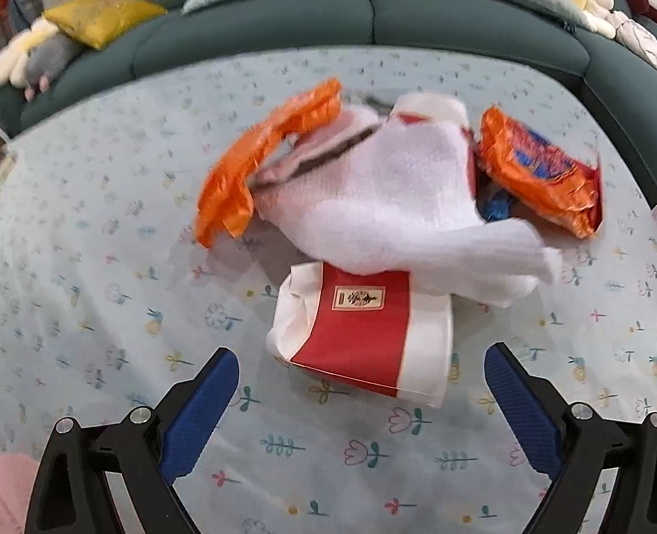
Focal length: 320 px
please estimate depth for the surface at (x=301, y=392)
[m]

Around 0.167 m.

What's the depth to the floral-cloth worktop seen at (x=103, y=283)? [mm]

Around 209 mm.

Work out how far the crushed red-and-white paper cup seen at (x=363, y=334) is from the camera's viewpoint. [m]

Around 0.145 m.

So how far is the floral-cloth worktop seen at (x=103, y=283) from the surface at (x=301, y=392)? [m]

Around 0.183 m.

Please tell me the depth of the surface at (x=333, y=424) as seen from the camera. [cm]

Around 15.7 cm.

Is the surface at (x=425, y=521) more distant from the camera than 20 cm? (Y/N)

N.

